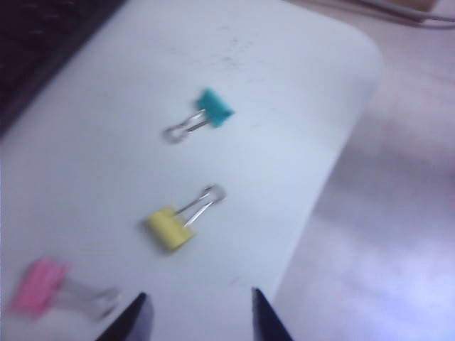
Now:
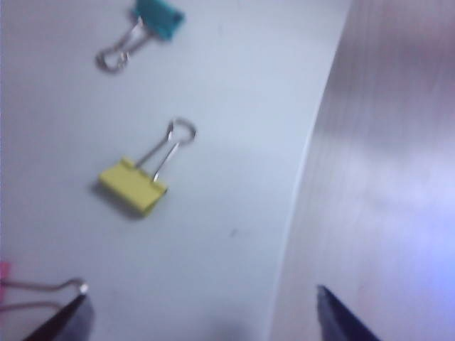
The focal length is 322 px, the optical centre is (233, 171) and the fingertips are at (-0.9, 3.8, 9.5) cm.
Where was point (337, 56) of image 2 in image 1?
[339, 159]
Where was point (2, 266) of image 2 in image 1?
[61, 269]
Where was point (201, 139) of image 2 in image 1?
[227, 203]
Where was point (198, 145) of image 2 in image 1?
[224, 207]
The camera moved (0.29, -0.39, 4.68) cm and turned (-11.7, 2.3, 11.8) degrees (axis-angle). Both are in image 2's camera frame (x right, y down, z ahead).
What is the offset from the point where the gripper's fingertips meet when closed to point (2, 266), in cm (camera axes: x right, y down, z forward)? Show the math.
In image 1: (61, 269)
Lens distortion: small
Without the rotation = (61, 269) rotated by (11.7, -2.3, -11.8) degrees = (70, 235)
Shift in x = 70 - 2 = 68 px
Pixels from centre = 70 - 233 = -163 px
Depth = (focal length · move right - pixels from centre · move ahead) / shift = (322 · 0.29 - (-163) · 4.68) / 68 = (93.38 - (-762.84)) / 68 = 856.22 / 68 = 12.6 cm
Right of the camera = (x - centre x) · depth / focal length = (2 - 233) · 12.6 / 322 = -9.0 cm
Down from the camera = (y - centre y) · depth / focal length = (266 - 171) · 12.6 / 322 = 3.7 cm
Offset = (right, down, depth) - fingertips = (-9.0, 3.7, 12.6) - (-0.9, 3.8, 9.5) = (-8.1, -0.1, 3.1) cm
Between the fingers? no
